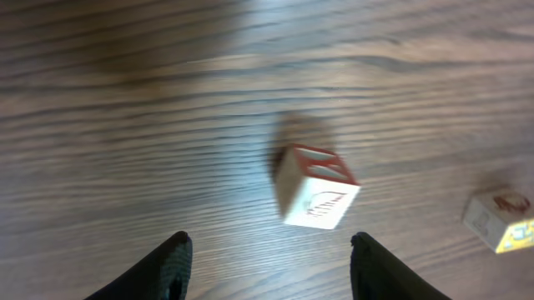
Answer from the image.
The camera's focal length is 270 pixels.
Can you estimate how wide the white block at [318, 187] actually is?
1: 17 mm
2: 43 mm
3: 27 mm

2

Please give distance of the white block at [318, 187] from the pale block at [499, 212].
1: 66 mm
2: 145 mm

2

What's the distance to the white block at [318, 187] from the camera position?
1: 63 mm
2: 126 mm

2

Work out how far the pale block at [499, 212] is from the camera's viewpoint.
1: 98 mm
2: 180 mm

2

